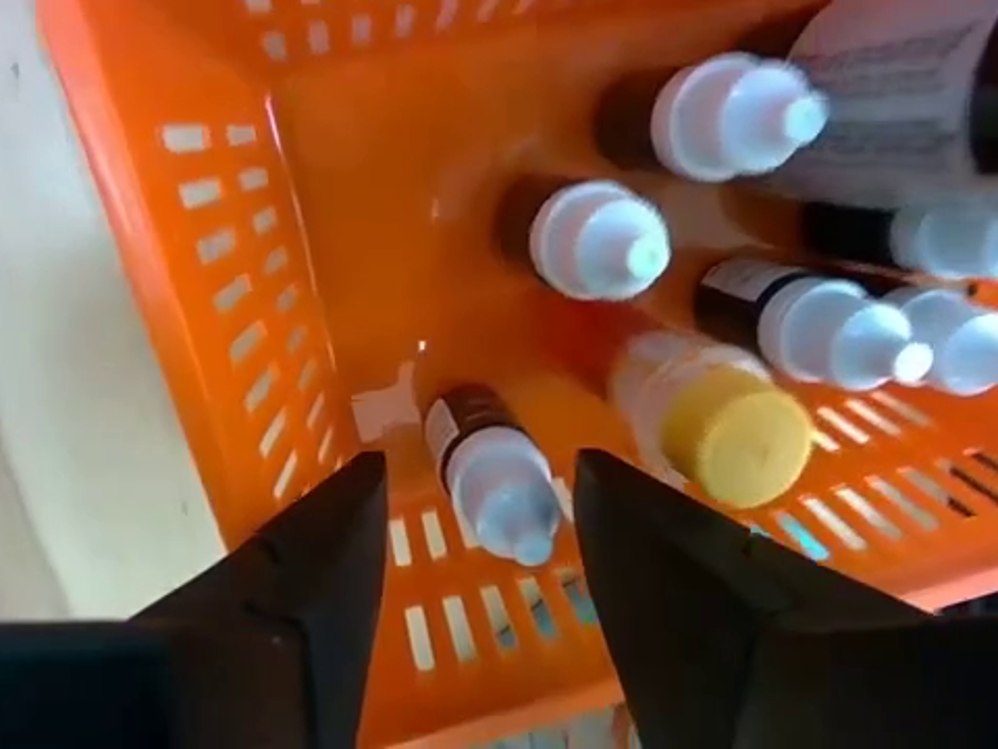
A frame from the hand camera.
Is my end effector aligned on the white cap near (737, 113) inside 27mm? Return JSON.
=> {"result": false}
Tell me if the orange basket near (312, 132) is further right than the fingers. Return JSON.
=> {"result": false}
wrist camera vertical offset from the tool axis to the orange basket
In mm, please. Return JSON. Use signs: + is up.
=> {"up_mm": 53}
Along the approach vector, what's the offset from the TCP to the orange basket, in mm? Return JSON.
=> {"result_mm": 36}
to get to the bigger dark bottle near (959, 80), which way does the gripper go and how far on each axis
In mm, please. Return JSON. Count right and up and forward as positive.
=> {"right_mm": 51, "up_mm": 60, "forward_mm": -11}
